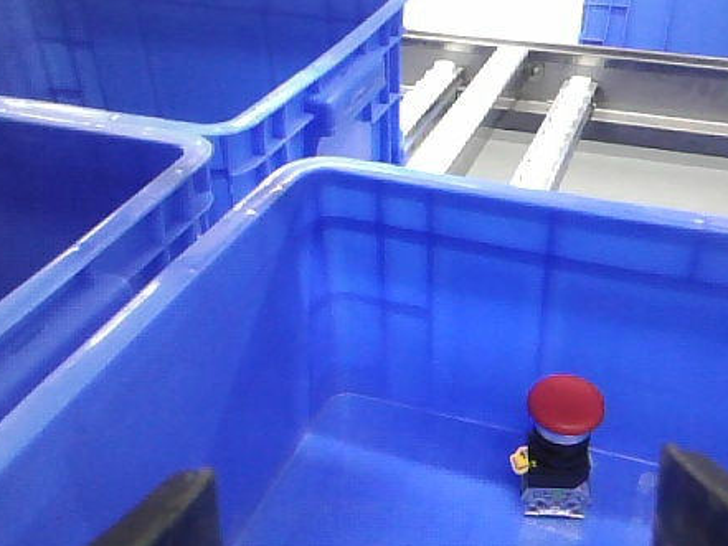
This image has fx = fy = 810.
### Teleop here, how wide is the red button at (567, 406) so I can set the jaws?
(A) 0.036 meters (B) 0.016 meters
A

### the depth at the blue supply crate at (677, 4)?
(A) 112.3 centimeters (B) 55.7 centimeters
A

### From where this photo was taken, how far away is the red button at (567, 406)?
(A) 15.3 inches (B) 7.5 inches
A

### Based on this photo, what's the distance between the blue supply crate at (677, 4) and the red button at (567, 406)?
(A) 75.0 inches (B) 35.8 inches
B

